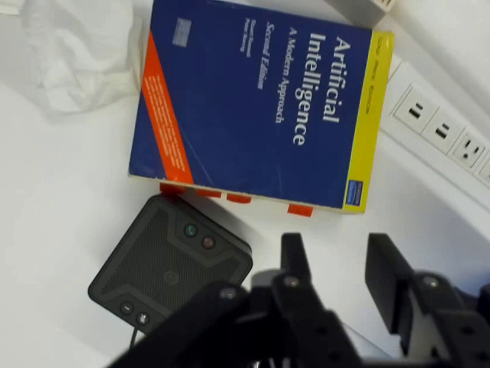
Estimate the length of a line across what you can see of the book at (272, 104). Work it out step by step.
Actual size ≈ 23.9 cm
Opposite edges: (142, 83), (378, 122)
Apparent size = √((378 − 142)² + (122 − 83)²) = 239 px
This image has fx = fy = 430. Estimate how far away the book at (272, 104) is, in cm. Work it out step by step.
Distance from the camera = focal length × actual size ÷ apparent size = 430 × 23.9 ÷ 239 = 43.0 cm
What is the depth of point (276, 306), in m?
0.116
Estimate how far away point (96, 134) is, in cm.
46.0
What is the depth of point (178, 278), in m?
0.419
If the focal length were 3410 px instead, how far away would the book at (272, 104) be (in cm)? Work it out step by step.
Distance from the camera = focal length × actual size ÷ apparent size = 3410 × 23.9 ÷ 239 = 341.0 cm
